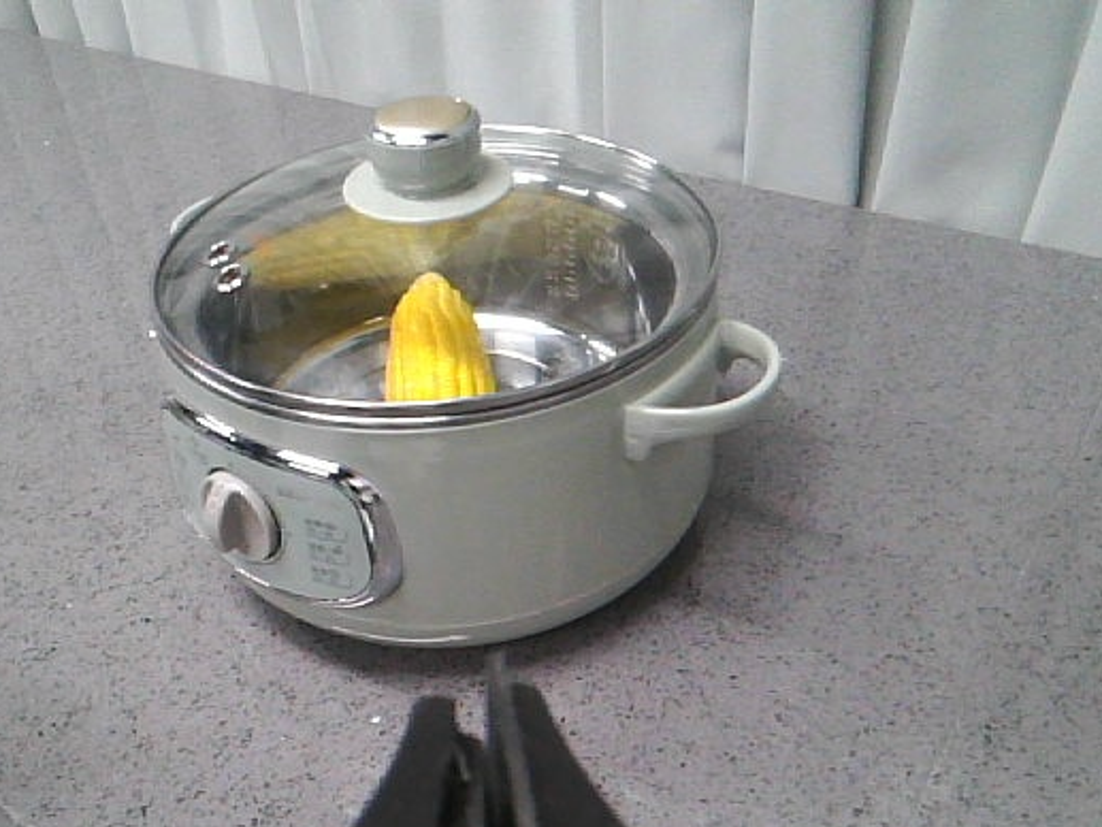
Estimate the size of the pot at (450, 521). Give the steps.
Actual span ≈ 24.4 cm
Opposite edges: (187, 515), (715, 240)
Span in the image = sqrt((715 - 187)^2 + (515 - 240)^2) = 595 px
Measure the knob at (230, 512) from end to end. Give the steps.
Actual span ≈ 3.8 cm
Opposite edges: (203, 485), (272, 555)
Span in the image = sqrt((272 - 203)^2 + (555 - 485)^2) = 98 px
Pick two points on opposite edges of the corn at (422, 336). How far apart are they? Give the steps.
Actual span ≈ 4.2 cm
Opposite edges: (391, 336), (480, 336)
Span in the image = 480 - 391 = 89 px
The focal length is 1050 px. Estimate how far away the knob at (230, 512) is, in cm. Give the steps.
Distance from the camera = focal length * actual span / span in the image = 1050 * 3.8 / 98 = 40.7 cm
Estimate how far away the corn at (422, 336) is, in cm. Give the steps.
Distance from the camera = focal length * actual span / span in the image = 1050 * 4.2 / 89 = 49.6 cm
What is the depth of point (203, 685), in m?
0.45
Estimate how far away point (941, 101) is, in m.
0.67
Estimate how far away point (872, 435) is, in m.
0.55
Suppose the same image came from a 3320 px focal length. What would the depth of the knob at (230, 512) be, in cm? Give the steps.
Distance from the camera = focal length * actual span / span in the image = 3320 * 3.8 / 98 = 128.7 cm
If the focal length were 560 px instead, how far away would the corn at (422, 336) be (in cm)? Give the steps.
Distance from the camera = focal length * actual span / span in the image = 560 * 4.2 / 89 = 26.4 cm
